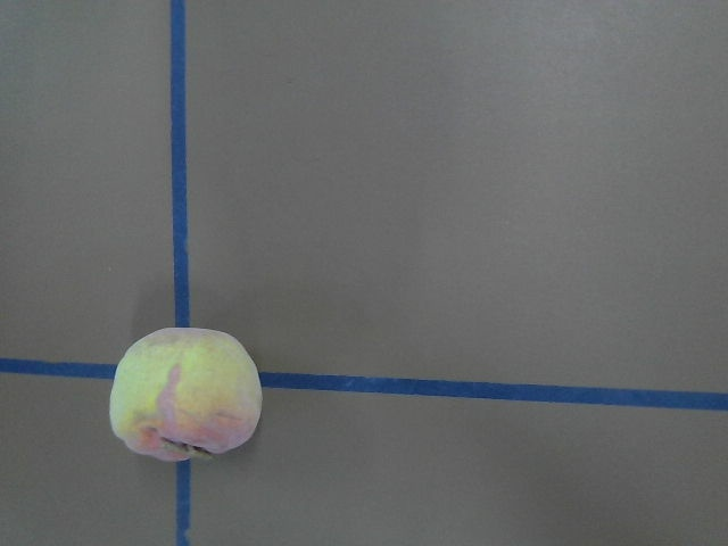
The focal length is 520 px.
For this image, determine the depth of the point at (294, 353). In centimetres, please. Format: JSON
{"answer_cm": 33.0}
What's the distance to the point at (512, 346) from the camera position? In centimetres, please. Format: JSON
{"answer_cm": 31.0}
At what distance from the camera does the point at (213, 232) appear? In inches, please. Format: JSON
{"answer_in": 13.2}
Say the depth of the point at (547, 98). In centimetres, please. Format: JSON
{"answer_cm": 30.4}
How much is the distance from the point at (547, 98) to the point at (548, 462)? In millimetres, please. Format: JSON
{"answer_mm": 213}
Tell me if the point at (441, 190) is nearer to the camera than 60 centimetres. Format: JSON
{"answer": true}
